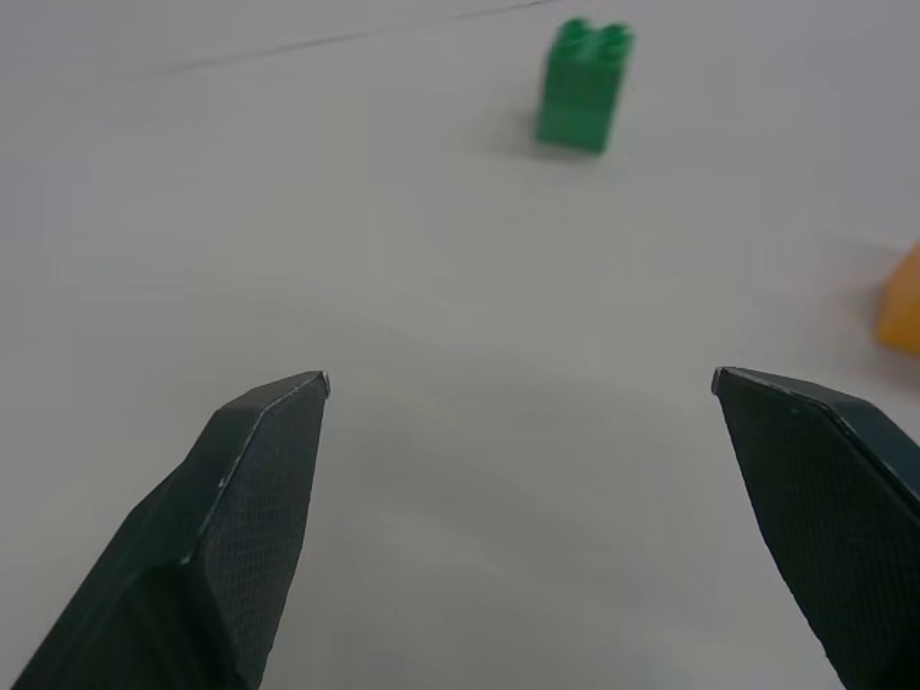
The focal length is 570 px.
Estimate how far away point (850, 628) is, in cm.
6.6
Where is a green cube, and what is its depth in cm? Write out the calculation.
Position in the image: (585, 61)
Endpoints: (544, 73), (618, 92)
Size in pixels = sqrt((618 - 544)^2 + (92 - 73)^2) = 76 px
True size ≈ 3.0 cm
Distance from the camera = focal length * true size / size in pixels = 570 * 3.0 / 76 = 22.5 cm
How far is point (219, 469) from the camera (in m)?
0.06
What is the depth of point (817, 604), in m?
0.07
